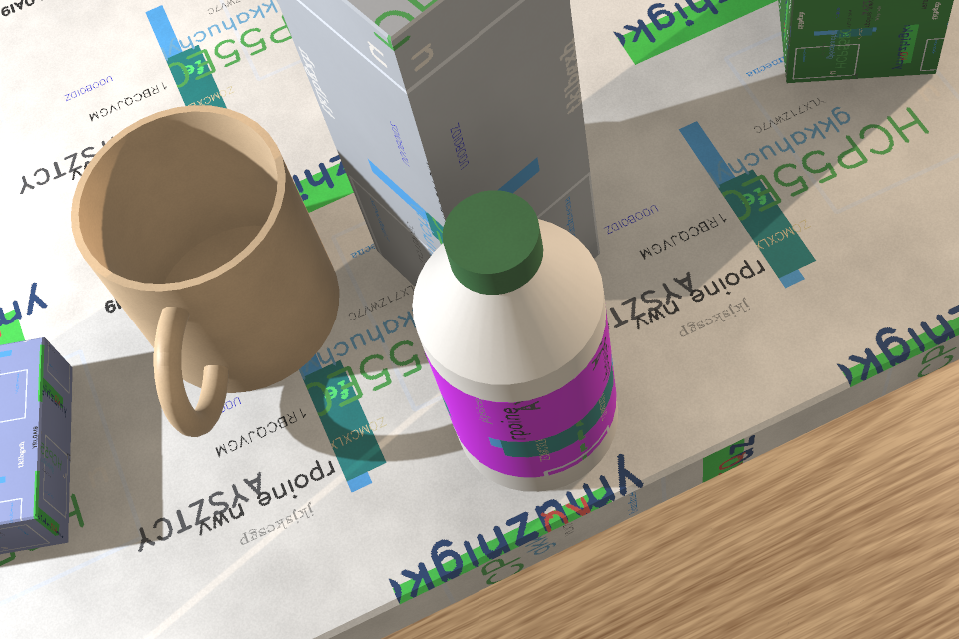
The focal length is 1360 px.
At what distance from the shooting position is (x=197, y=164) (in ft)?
1.799

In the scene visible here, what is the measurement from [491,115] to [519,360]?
0.080m

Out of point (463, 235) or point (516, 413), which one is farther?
point (516, 413)

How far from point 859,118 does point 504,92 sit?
0.688 ft

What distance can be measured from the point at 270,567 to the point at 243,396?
0.246ft

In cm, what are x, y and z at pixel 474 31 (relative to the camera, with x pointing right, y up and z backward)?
(-0.2, 8.6, -40.3)

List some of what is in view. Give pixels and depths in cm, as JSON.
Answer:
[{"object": "mug", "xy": [191, 225], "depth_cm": 57.8}]

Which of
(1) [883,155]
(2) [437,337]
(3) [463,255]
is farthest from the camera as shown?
(1) [883,155]

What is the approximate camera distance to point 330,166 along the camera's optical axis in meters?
0.605

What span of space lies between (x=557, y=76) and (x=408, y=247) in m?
0.108

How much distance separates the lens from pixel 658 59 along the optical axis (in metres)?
0.607

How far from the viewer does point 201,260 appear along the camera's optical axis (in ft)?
1.921

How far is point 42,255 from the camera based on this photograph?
0.604 metres

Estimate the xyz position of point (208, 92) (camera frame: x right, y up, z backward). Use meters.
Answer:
(-0.127, 0.106, -0.635)

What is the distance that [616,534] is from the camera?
1442 mm

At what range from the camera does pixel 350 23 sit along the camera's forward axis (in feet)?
1.302

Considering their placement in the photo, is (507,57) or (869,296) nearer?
(507,57)

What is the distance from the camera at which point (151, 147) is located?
0.531m
